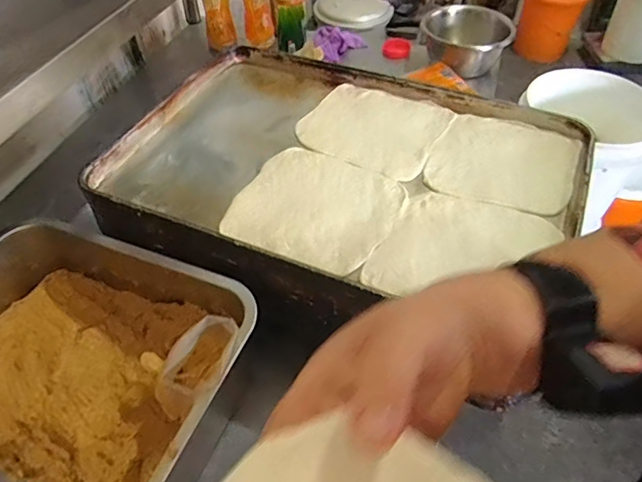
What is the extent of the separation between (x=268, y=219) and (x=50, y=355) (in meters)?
0.301

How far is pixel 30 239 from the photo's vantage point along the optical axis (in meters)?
0.630

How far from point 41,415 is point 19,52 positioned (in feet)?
1.447

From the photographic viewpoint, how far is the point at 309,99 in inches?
33.14

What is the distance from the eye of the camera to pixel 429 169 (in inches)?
26.24

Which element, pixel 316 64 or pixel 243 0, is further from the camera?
pixel 243 0

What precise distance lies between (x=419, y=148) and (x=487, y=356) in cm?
48.0

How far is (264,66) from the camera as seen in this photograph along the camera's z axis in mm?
852

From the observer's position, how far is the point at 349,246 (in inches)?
23.02

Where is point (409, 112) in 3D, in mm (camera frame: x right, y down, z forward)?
(136, -197, 762)

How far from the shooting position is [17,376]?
1.881 feet

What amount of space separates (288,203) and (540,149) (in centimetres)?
36.7

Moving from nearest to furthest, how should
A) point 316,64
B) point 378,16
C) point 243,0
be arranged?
point 316,64
point 243,0
point 378,16

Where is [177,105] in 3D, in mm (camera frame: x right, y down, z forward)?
(-223, -211, 772)

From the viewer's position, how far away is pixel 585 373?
0.237 metres

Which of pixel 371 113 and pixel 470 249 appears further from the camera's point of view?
pixel 371 113

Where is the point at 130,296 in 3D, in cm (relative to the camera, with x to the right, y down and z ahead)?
(-24.6, 7.1, 63.9)

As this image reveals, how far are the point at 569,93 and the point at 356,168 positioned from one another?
3.060 ft

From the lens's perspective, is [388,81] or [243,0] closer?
[388,81]

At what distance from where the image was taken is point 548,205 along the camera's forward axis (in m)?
0.616

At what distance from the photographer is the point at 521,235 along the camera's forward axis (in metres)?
0.595

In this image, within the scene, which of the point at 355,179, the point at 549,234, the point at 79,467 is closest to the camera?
the point at 79,467

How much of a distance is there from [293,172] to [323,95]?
0.226 meters
